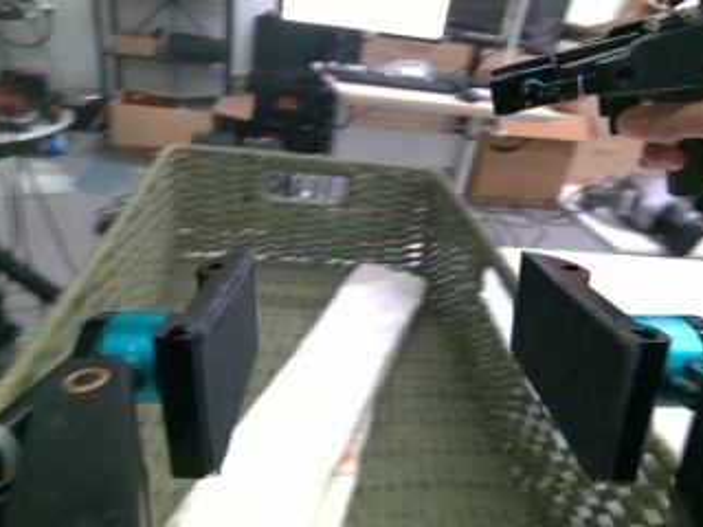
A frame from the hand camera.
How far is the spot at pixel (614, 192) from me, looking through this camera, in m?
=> 2.58
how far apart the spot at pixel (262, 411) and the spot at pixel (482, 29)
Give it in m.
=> 1.86
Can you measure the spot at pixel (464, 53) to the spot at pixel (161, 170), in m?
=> 2.44
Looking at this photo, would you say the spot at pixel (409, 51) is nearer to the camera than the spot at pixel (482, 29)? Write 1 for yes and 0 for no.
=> 0
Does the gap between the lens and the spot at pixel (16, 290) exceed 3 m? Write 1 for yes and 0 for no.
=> 0
